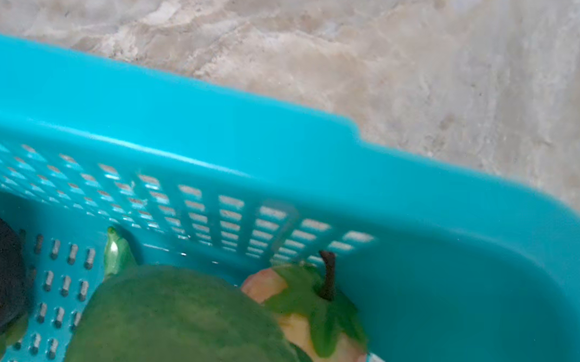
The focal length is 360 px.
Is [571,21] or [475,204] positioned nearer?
[475,204]

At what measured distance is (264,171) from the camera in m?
0.069

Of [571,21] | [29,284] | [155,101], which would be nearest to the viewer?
[155,101]

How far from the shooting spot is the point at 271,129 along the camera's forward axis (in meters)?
0.069

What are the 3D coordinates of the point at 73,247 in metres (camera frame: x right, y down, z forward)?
(-0.105, 0.030, 0.159)

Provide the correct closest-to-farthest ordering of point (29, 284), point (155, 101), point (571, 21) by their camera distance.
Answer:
point (155, 101)
point (29, 284)
point (571, 21)

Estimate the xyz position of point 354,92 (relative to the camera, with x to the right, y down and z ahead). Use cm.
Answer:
(2.7, -3.6, 17.7)

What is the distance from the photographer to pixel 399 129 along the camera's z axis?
0.178 meters

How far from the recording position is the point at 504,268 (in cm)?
7.7

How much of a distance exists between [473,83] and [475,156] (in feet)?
0.100

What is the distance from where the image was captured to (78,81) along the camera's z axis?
2.58 inches

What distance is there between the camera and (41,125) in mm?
64

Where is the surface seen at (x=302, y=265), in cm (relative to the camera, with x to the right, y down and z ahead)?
(0.4, 2.9, 13.3)

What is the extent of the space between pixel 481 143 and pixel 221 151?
0.149m

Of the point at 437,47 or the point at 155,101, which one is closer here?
the point at 155,101

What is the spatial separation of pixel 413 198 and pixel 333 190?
0.57 inches

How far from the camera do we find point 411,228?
72mm

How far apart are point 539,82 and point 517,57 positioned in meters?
0.014

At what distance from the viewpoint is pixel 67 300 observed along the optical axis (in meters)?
0.156

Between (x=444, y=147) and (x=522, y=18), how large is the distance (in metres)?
0.062

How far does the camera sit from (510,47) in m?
0.186

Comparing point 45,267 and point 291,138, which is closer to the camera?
point 291,138

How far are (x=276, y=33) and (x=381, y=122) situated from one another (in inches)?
2.40
